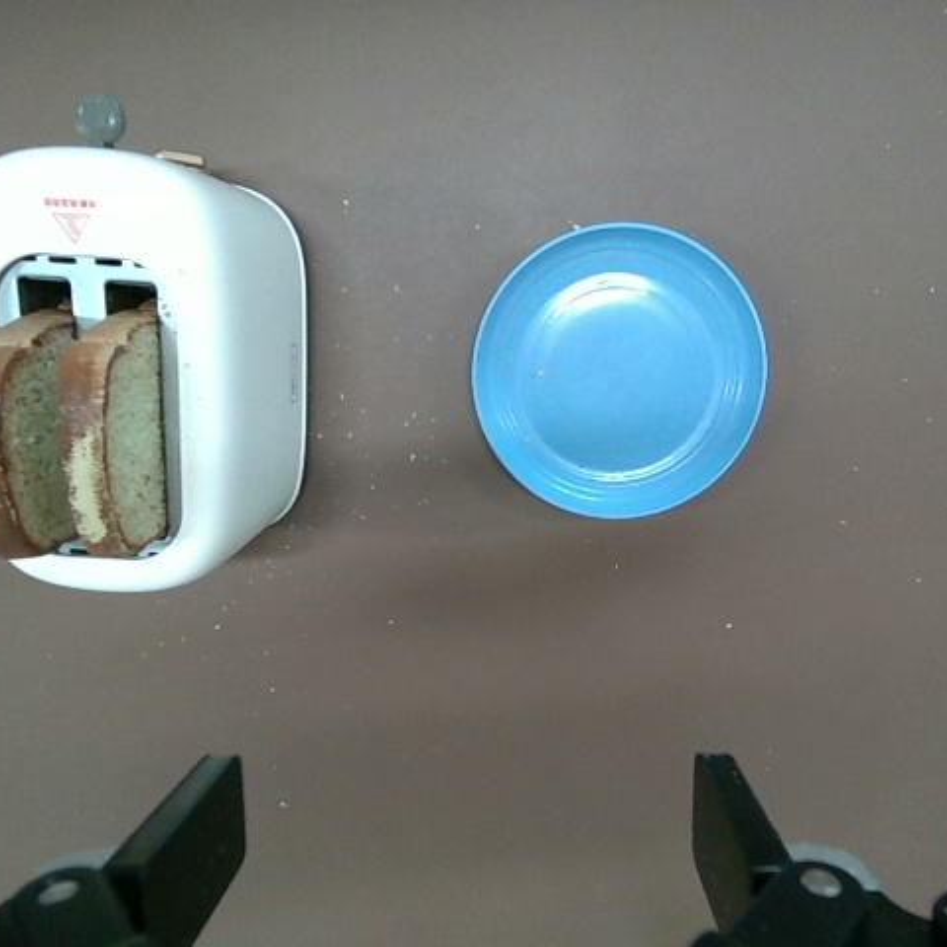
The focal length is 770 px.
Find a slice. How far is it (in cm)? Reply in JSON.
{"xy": [2, 393], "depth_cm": 31.5}
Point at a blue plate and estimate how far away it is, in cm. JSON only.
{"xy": [620, 354], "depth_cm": 52.8}
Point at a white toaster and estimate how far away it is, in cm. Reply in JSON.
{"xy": [99, 227], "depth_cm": 35.7}
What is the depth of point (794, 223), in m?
0.52
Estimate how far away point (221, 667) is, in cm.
58.3
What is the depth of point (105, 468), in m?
0.32
